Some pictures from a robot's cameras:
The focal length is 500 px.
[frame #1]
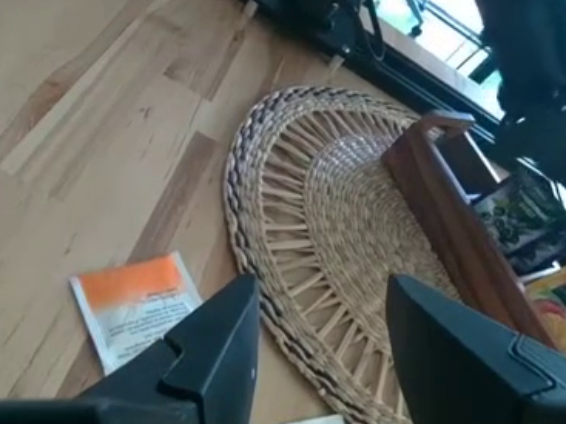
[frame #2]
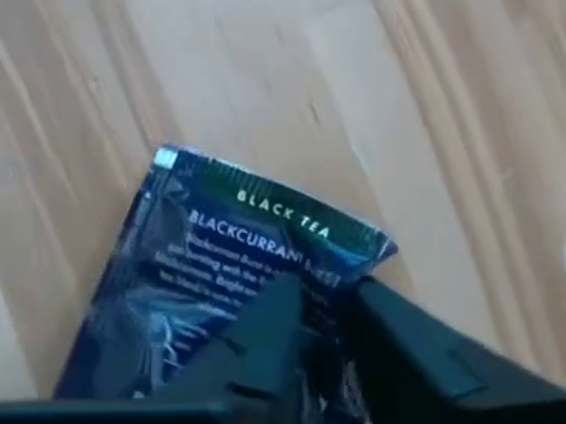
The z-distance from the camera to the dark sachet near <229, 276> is 3.8 in.
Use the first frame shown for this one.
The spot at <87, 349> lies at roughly 9.7 in from the camera.
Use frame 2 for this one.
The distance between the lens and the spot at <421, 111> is 3.9 in.
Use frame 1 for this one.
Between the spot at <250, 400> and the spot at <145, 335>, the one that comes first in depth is the spot at <250, 400>.
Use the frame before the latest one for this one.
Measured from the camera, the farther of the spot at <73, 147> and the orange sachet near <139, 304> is the spot at <73, 147>.
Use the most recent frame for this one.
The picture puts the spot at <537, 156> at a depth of 3.9 in.
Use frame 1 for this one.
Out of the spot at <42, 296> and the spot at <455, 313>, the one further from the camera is the spot at <42, 296>.
